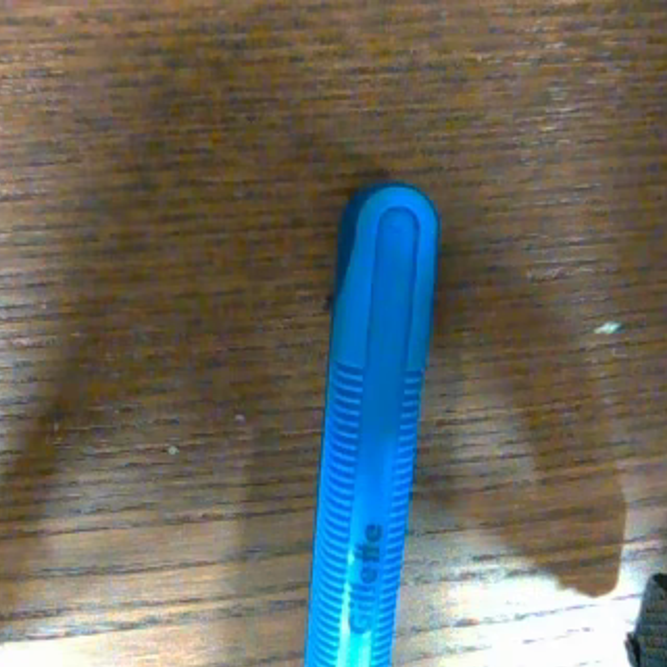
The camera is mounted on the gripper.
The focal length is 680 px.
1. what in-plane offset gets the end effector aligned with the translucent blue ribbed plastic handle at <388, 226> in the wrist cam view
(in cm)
Right: 0.9 cm, up: 5.5 cm.
